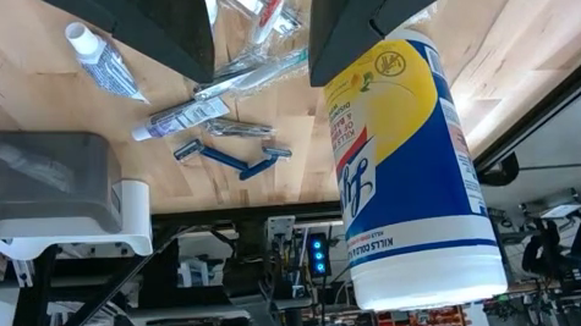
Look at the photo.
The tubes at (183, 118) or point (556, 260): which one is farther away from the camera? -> point (556, 260)
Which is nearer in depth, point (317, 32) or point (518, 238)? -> point (317, 32)
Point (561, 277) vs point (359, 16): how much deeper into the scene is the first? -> about 299 centimeters
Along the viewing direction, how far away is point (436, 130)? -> about 22 centimeters
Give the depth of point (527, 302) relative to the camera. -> about 332 centimeters
